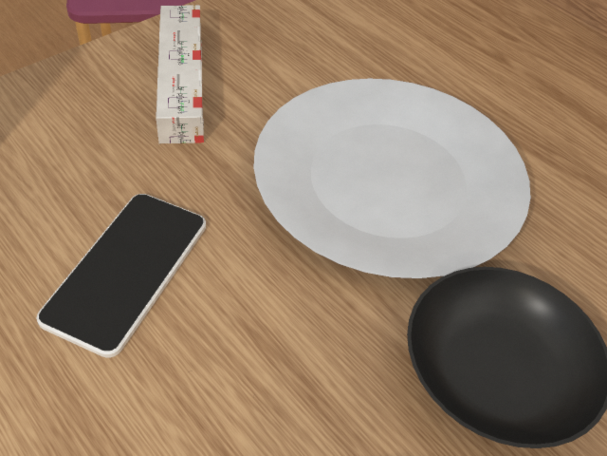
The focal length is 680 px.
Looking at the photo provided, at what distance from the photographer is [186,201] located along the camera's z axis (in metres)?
0.64

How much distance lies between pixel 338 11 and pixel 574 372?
20.83 inches

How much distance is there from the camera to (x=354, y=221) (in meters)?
0.63

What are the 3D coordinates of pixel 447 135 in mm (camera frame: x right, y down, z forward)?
(150, -97, 715)

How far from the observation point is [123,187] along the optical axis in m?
0.65

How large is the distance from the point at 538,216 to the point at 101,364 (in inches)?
16.67

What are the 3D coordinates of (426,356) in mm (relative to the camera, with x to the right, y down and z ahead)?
(96, 101, 538)

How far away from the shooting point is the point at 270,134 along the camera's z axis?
2.234 feet

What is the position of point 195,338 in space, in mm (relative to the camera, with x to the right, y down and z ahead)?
(-87, 89, 547)

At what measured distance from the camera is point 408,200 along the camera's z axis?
65.7 centimetres

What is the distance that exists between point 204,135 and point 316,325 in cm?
24.9

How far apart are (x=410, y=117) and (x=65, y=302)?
0.40 m

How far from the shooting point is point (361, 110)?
0.73 meters

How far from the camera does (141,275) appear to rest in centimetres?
57.3

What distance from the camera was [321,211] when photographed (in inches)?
25.07

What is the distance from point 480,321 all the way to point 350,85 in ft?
0.98

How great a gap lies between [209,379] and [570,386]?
28.0 centimetres

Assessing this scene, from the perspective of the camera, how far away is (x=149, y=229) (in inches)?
23.80
